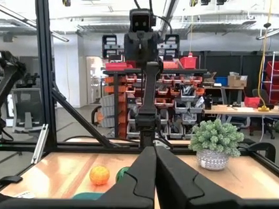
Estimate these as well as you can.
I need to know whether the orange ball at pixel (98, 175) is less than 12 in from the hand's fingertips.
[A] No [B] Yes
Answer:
A
